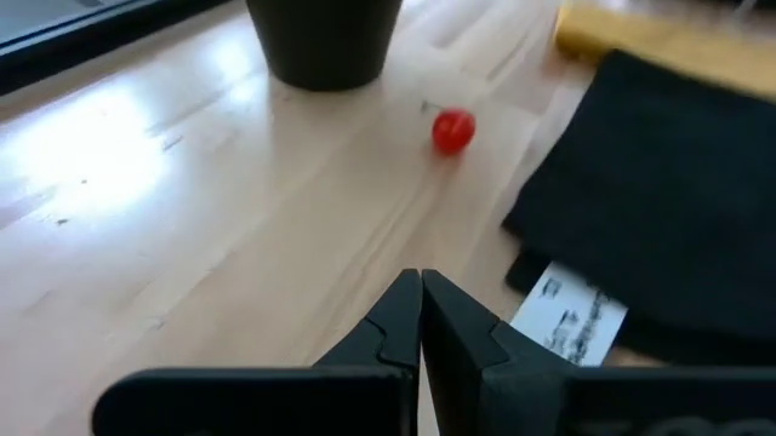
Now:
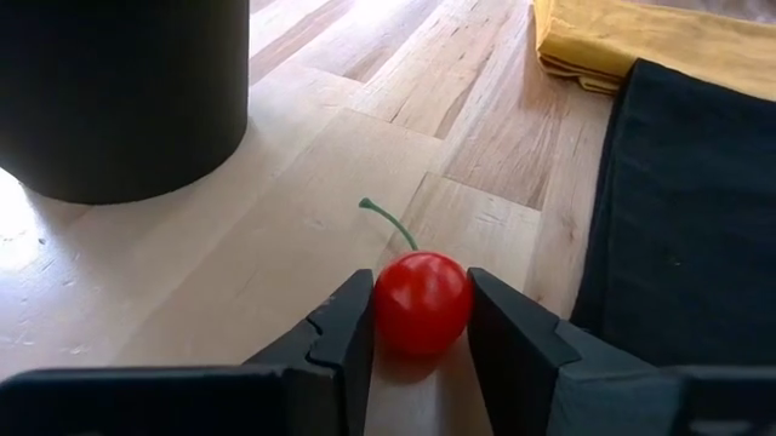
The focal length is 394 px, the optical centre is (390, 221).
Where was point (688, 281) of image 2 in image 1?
[609, 146]
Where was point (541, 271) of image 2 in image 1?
[536, 139]
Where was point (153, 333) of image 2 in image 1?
[358, 140]
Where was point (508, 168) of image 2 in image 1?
[526, 97]
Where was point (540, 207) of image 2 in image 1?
[541, 115]
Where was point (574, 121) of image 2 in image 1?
[569, 80]
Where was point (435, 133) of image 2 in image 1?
[487, 78]
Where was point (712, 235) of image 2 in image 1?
[629, 131]
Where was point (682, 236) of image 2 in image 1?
[613, 130]
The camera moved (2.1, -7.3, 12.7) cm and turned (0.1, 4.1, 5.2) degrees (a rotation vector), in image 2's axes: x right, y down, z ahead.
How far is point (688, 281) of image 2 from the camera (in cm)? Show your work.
In image 1: (609, 146)
Lens distortion: small
Corrected for the turn = (609, 146) rotated by (-0.1, -4.1, -5.2) degrees = (566, 132)
Shift in y = 132 - 281 = -149 px
Pixels from centre = 132 - 221 = -89 px
Depth = (focal length * move down - pixels from centre * move ahead) / shift = (394 * (-7.3) - (-89) * 12.7) / (-149) = (-2876.2 - (-1130.3)) / (-149) = -1745.9 / (-149) = 11.7 cm
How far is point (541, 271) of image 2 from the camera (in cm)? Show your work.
In image 1: (536, 139)
Lens distortion: small
Corrected for the turn = (536, 139) rotated by (-0.1, -4.1, -5.2) degrees = (497, 130)
Shift in y = 130 - 271 = -141 px
Pixels from centre = 130 - 221 = -91 px
Depth = (focal length * move down - pixels from centre * move ahead) / shift = (394 * (-7.3) - (-91) * 12.7) / (-141) = (-2876.2 - (-1155.7)) / (-141) = -1720.5 / (-141) = 12.2 cm
